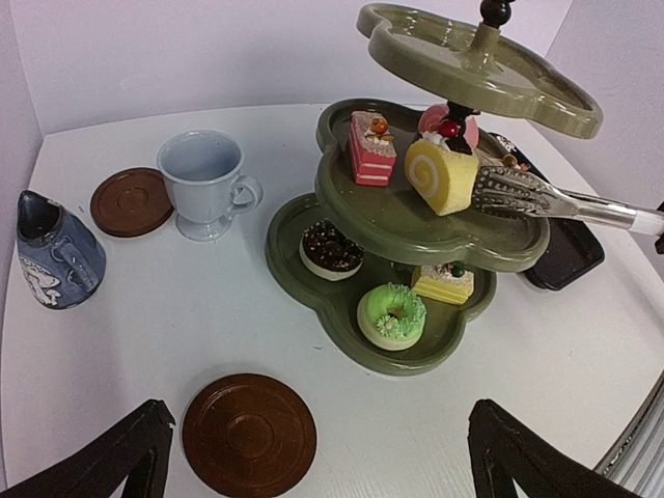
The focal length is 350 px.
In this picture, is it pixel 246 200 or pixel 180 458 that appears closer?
pixel 180 458

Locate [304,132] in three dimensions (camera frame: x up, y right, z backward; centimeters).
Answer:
(17.8, -2.6, -54.7)

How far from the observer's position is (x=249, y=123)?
0.54m

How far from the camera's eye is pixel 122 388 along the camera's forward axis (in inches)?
10.14

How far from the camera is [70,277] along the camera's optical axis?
0.27m

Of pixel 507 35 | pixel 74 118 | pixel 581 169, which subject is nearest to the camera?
pixel 74 118

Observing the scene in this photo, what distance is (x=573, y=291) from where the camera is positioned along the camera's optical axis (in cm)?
44.5

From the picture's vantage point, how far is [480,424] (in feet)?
0.28

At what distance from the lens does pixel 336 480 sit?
9.73 inches

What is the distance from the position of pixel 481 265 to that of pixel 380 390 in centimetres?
15.1

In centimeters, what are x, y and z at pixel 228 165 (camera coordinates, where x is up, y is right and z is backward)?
(8.0, -9.5, -34.9)

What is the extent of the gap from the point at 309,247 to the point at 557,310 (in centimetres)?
36.0

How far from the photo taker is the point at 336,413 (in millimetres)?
287

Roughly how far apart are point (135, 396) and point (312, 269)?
0.21m

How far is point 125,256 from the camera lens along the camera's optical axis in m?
0.34

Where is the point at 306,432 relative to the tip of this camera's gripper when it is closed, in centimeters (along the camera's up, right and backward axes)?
(-10.4, -1.2, -17.1)

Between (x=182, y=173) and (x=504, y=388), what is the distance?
16.42 inches

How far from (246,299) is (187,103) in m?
0.38

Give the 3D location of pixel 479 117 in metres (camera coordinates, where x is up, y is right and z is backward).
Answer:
(0.298, 0.378, -0.746)

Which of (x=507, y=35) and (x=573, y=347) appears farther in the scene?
(x=507, y=35)

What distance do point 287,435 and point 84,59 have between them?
564 millimetres

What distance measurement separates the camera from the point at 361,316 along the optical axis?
328 millimetres

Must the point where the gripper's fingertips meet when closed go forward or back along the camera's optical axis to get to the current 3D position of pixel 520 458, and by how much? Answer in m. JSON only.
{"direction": "back", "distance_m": 0.030}

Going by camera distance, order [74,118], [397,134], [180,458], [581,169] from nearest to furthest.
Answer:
1. [180,458]
2. [397,134]
3. [74,118]
4. [581,169]

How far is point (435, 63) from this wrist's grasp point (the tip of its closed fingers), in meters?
0.17

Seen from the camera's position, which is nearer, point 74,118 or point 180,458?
point 180,458

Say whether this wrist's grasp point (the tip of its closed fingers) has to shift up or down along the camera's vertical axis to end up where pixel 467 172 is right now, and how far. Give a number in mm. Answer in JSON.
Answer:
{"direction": "up", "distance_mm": 105}
